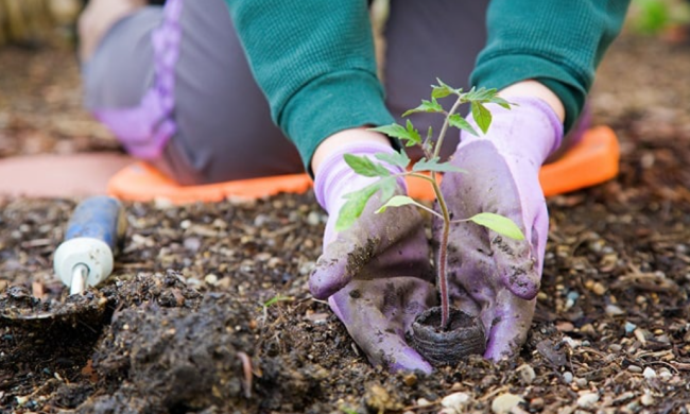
Relative to the camera, the glove cuff @ <522, 128> sits at a depth of 975 mm.
The estimated depth of the purple gardening glove @ <511, 195> from the camera is 907 mm.
The camera sees the plant stem at a depth of 834 mm.
The purple gardening glove @ <511, 195> and the glove cuff @ <522, 128> sit about 87 mm from each other.
Comparing the surface at <576, 320> and the surface at <268, 226>, the more distant object is the surface at <268, 226>.
The plant stem @ <446, 224> and the surface at <190, 124> are 580 mm apart.
